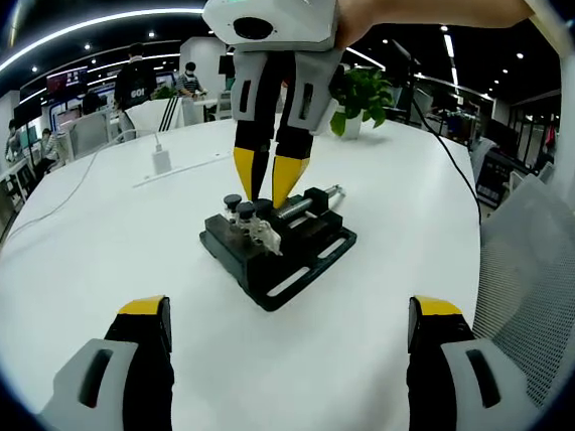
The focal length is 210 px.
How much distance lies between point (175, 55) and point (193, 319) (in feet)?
22.576

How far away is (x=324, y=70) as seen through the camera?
0.385 ft

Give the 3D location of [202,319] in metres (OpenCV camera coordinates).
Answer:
(-0.074, 0.092, 0.161)

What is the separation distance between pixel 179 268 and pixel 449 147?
4.553 ft

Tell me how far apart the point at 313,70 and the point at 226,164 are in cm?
39.2

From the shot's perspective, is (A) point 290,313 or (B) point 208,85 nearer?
(A) point 290,313

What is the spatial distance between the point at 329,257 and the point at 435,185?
0.410 metres

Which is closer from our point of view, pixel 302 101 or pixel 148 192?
pixel 302 101

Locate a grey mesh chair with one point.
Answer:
(540, 278)

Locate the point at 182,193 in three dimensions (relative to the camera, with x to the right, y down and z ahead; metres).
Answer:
(-0.187, -0.038, 0.349)

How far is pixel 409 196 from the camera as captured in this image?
0.381 metres

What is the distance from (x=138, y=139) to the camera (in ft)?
2.576

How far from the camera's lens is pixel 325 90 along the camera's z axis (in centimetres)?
12.3

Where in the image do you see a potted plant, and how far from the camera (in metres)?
[364, 90], 0.603 metres

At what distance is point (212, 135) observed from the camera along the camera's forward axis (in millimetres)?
744

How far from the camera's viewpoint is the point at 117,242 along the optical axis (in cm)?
22.8

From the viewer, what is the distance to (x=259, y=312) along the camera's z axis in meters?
0.174

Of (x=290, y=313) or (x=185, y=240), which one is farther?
(x=185, y=240)

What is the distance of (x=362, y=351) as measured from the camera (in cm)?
14.2
